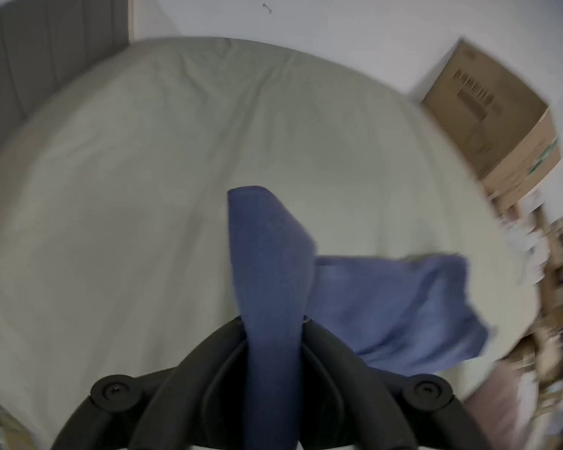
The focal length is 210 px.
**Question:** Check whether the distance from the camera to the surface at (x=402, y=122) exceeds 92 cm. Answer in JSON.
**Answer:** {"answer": false}

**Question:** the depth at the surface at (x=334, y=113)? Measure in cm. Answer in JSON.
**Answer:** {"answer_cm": 42.4}

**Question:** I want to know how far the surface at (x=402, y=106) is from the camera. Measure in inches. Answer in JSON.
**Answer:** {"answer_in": 26.8}

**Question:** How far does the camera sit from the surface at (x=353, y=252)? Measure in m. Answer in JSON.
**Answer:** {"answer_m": 0.252}

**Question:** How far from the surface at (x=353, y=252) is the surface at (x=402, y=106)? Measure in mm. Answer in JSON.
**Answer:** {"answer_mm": 776}

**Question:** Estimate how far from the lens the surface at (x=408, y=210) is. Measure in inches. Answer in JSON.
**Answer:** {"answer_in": 13.0}

